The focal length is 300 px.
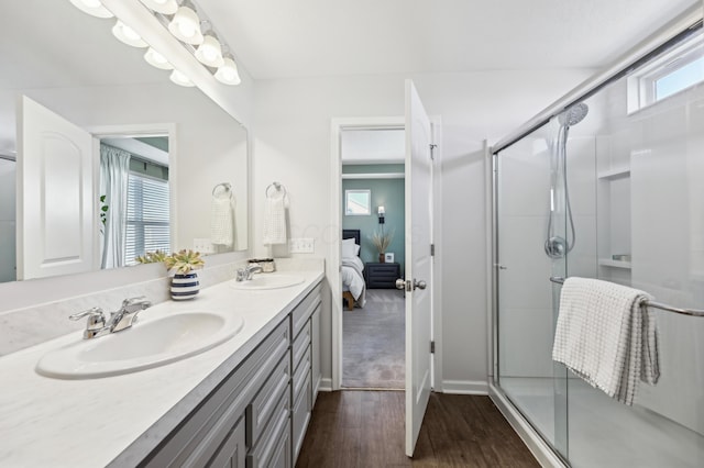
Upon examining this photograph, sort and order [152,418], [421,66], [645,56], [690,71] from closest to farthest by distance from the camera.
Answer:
[152,418] < [645,56] < [690,71] < [421,66]

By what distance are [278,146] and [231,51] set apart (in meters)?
0.66

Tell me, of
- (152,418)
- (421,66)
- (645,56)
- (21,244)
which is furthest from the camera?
(421,66)

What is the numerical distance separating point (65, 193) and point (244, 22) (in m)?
1.36

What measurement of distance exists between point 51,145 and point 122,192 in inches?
10.9

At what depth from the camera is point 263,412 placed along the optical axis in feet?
3.30

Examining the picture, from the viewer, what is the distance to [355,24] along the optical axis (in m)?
1.71

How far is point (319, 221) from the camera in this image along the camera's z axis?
2.23 metres

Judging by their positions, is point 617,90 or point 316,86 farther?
point 316,86

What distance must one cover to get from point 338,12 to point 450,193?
132cm

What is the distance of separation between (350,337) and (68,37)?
3.02m

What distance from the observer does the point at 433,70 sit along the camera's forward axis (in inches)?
85.9

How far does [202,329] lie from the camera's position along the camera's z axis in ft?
3.56

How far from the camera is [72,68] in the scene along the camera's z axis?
964 millimetres

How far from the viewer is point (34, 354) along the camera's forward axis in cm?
76

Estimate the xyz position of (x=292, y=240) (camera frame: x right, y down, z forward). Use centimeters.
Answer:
(-44, 4, 224)

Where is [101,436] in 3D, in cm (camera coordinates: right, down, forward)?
(-37, 30, 45)

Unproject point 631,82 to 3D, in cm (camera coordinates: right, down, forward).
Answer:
(117, -63, 126)

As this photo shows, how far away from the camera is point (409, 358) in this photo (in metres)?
1.50

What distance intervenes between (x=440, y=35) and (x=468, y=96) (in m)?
0.53

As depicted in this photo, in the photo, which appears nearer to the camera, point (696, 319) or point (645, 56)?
point (645, 56)

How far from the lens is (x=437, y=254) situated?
218cm
